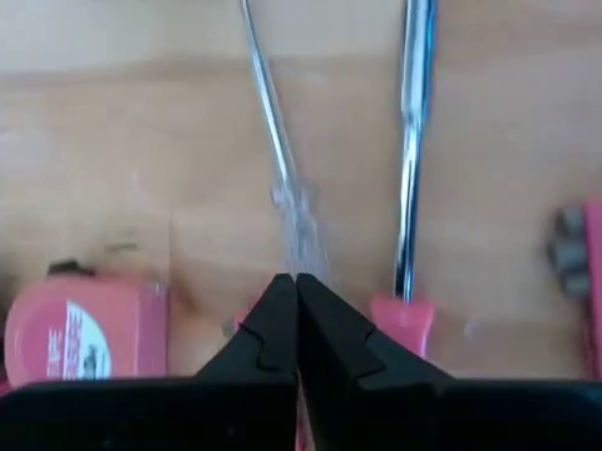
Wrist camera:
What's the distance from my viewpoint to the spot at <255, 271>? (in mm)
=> Around 133 mm
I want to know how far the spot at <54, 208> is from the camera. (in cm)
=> Around 15 cm
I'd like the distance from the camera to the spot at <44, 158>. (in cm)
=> Around 15 cm
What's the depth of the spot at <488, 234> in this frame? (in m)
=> Around 0.12 m
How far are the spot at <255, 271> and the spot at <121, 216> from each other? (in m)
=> Around 0.06 m
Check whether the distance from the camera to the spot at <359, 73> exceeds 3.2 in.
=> Yes
